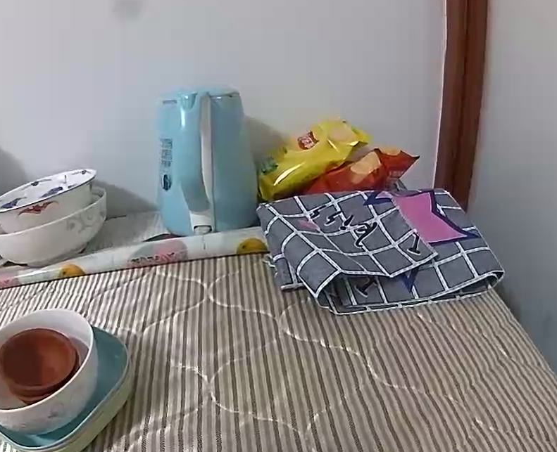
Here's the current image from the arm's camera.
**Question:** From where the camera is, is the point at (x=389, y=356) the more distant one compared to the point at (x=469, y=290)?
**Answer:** No

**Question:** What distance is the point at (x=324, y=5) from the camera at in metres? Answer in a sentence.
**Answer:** I'd say 0.640 m.

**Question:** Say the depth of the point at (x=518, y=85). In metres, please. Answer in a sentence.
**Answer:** That's 0.566 m.

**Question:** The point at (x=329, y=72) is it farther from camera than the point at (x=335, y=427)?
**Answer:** Yes

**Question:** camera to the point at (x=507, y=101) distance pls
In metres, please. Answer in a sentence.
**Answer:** Its depth is about 0.603 m.

